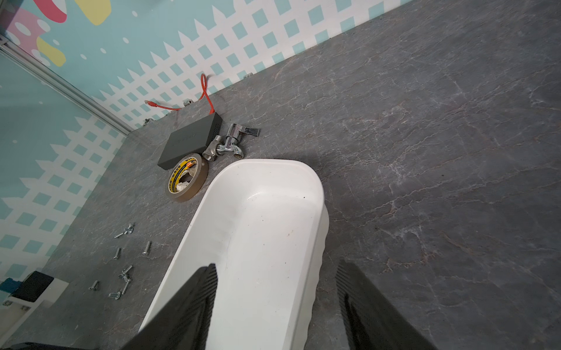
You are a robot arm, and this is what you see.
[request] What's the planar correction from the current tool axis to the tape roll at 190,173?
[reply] Left 17.9 cm; down 9.8 cm.
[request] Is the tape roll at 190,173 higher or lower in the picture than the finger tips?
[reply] Higher.
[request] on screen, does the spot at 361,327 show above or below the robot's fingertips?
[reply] Below.
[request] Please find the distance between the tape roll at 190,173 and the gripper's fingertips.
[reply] 35.6 cm.
